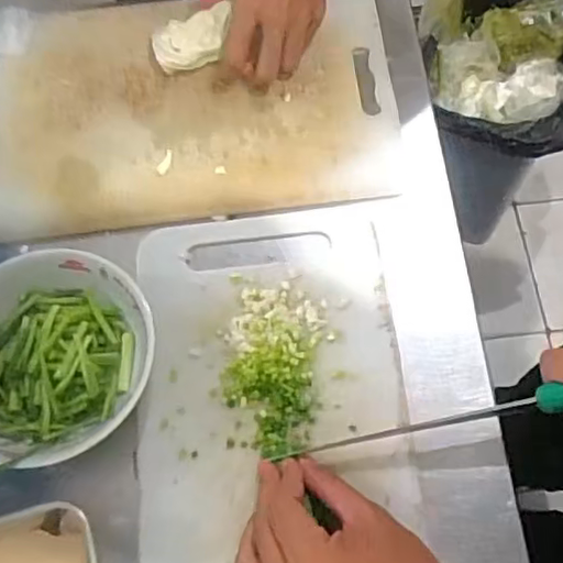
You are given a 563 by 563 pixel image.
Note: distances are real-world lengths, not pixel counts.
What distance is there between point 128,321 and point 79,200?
0.386ft

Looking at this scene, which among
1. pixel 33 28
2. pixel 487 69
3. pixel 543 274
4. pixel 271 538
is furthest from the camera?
pixel 543 274

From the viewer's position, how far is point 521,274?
143.3 cm

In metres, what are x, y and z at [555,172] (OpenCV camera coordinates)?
(0.625, -0.249, 1.477)

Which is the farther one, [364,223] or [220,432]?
[364,223]

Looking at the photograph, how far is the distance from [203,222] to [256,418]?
0.17 meters

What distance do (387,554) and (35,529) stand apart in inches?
9.13

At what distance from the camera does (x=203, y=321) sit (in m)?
0.52

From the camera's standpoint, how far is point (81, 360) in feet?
1.60

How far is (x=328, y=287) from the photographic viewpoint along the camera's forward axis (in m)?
0.52

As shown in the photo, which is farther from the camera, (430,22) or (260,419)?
(430,22)

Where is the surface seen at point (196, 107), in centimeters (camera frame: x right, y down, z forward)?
(-7.4, -15.1, 57.4)

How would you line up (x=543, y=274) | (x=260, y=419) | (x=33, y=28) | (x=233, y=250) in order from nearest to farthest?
(x=260, y=419) → (x=233, y=250) → (x=33, y=28) → (x=543, y=274)

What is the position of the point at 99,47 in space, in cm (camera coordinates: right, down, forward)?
(-16.9, -21.8, 62.0)

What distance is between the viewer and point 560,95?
1.16m

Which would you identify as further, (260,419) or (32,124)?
(32,124)

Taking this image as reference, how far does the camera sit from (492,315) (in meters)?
1.40

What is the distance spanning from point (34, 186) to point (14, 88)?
0.10 metres

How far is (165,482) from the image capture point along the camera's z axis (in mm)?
482

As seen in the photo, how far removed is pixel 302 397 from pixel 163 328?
11.8cm

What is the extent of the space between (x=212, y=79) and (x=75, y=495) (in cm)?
35.4

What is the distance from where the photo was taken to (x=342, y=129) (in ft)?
1.86

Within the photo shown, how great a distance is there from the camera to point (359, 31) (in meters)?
0.61
